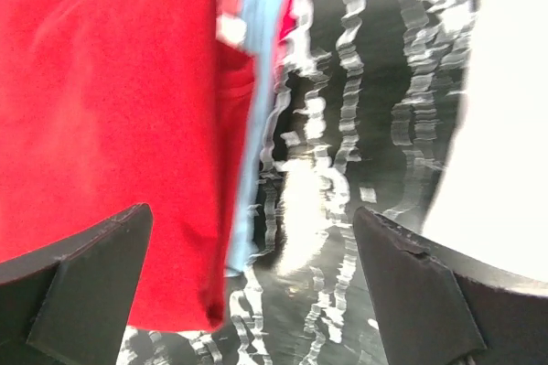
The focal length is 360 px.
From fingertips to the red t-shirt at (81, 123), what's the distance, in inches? about 5.5 in
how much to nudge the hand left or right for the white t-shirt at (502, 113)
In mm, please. right: 154 mm
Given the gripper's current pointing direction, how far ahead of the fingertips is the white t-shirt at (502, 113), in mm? about 88 mm
